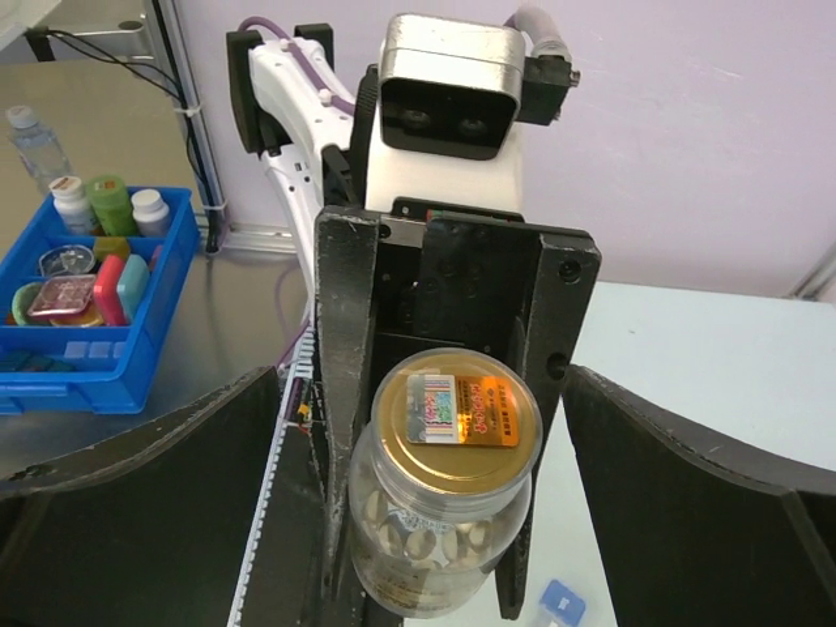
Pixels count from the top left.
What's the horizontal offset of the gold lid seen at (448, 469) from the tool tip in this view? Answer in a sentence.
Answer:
The lateral move that lines the hand up with the gold lid seen at (448, 469) is 0.3 inches to the right.
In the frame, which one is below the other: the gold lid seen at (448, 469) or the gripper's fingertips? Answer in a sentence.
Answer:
In the frame, the gold lid seen at (448, 469) is below the gripper's fingertips.
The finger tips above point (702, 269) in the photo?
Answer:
No.
